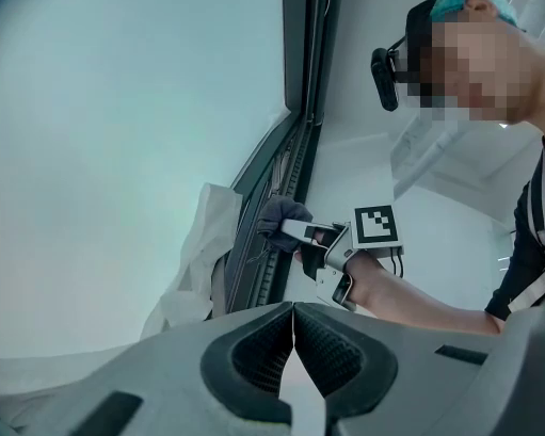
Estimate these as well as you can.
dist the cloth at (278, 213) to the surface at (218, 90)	237 millimetres
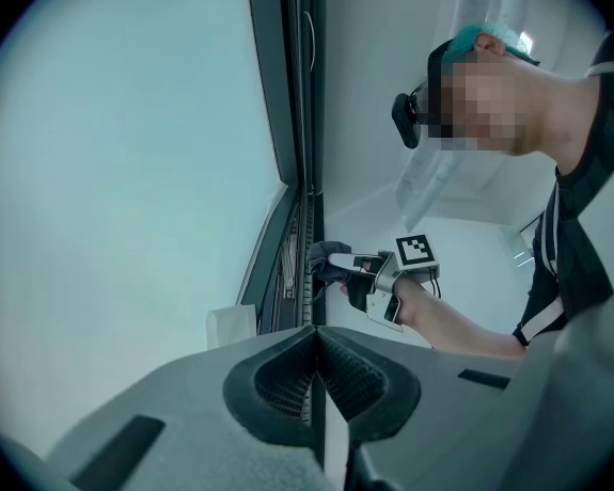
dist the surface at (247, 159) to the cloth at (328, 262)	253 millimetres
